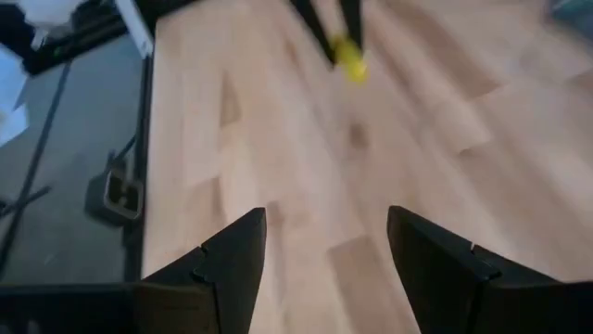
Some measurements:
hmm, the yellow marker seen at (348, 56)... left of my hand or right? Right, that's it.
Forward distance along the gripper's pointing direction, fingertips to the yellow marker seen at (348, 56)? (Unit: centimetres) 5.9cm along the approach axis.
